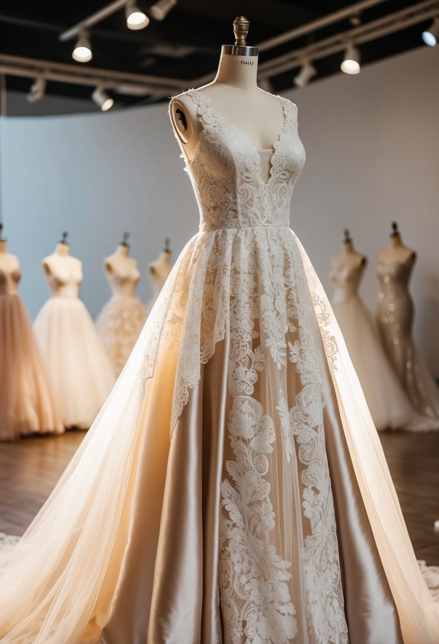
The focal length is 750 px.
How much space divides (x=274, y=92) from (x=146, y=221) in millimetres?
2413

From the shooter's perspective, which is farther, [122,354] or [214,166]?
[122,354]

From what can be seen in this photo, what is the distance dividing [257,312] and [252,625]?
87cm

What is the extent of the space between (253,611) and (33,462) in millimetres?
3277

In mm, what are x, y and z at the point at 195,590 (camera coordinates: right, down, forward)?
(-66, 739, 2059)

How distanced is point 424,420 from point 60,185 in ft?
19.2

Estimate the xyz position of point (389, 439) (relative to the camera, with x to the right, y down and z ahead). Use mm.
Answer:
(1331, 923, 5863)

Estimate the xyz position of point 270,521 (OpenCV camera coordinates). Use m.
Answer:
(0.14, 0.55, 2.07)

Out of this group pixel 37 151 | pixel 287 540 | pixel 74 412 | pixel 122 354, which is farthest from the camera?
pixel 37 151

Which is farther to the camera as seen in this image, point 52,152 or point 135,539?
point 52,152

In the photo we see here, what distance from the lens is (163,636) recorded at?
2006 millimetres

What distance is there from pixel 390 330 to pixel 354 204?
175 cm

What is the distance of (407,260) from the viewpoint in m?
6.84

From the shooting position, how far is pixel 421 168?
7.46 meters

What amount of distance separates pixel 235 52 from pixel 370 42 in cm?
589

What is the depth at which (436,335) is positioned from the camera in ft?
24.5

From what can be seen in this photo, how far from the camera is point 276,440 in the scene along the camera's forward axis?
7.01ft

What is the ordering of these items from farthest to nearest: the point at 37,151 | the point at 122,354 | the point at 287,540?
the point at 37,151, the point at 122,354, the point at 287,540

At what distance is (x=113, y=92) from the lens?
9.59 metres

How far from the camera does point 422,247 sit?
750cm

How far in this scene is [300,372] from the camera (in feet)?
7.20

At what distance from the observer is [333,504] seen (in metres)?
2.20

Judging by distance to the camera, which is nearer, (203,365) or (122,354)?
(203,365)
